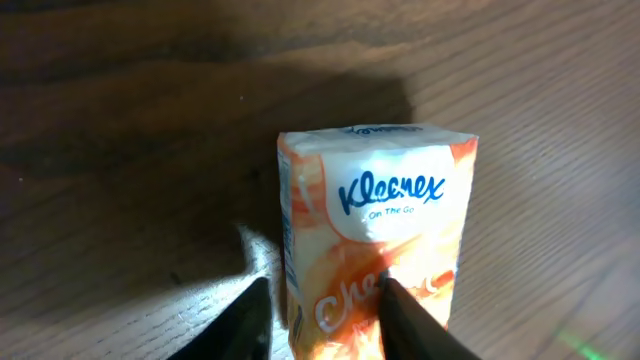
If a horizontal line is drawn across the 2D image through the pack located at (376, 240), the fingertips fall below it.
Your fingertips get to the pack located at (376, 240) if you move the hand 0.014 metres to the right, 0.023 metres up and 0.004 metres back.
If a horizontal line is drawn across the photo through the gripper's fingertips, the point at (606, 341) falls below it.
